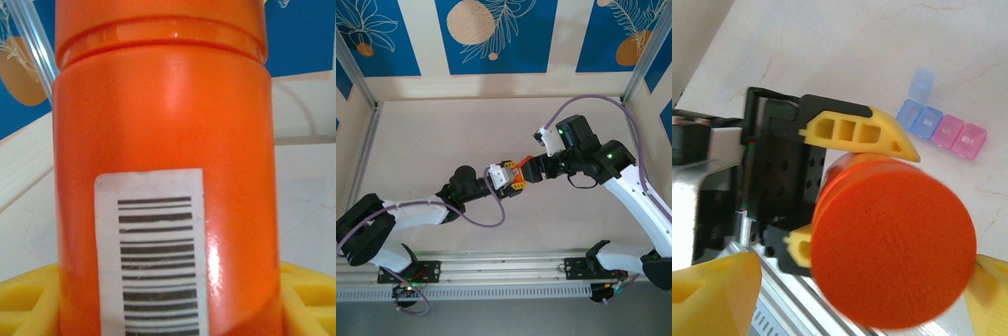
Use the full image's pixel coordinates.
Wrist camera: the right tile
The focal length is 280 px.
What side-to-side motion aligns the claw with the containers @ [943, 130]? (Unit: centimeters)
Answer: right 10.3 cm
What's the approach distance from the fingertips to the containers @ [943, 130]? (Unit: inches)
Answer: 10.3 in
